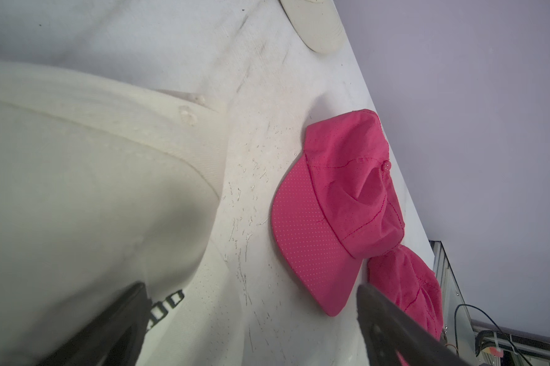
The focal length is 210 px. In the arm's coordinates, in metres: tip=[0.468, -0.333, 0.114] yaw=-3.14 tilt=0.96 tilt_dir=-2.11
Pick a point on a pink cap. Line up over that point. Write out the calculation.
Pink cap: pixel (337, 223)
Going straight down, the gripper lands at: (189, 275)
Error right in the picture ≈ 0.163 m
Error up in the picture ≈ 0.045 m
Picture right, in the arm's axes = (cos(yaw), sin(yaw)) = (cos(-3.14), sin(-3.14)) = (-1.000, -0.002)
Picture up, in the arm's axes = (-sin(yaw), cos(yaw)) = (0.002, -1.000)
Move = error right × picture right + error up × picture up = 0.163 × (-1.000, -0.002) + 0.045 × (0.002, -1.000) = (-0.163, -0.045) m
Goal = tip + move = (0.468, -0.333) + (-0.163, -0.045) = (0.305, -0.378) m
Length of the move = √((-0.163)² + (-0.045)²) = 0.169 m
Lined up before moving (within 0.02 m)? 0.169 ≥ 0.02, so no
